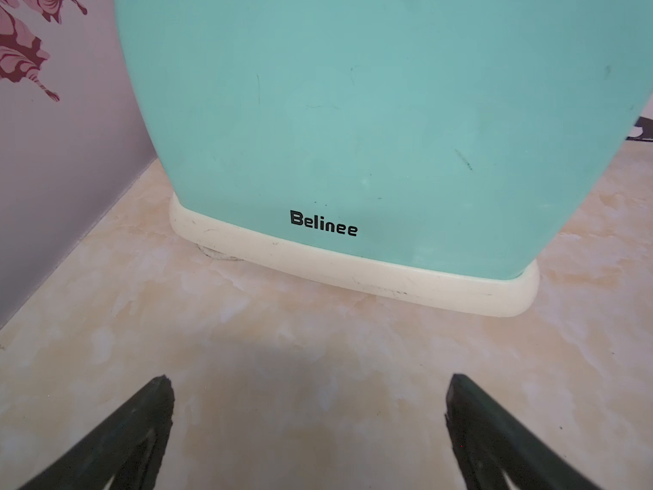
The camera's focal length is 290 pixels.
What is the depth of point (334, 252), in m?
0.192
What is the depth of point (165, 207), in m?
0.272
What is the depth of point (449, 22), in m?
0.090
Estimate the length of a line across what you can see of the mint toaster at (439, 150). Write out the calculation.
True size ~ 21.2 cm
Endpoints: (156, 150), (617, 150)
Size in pixels = 617 - 156 = 461 px
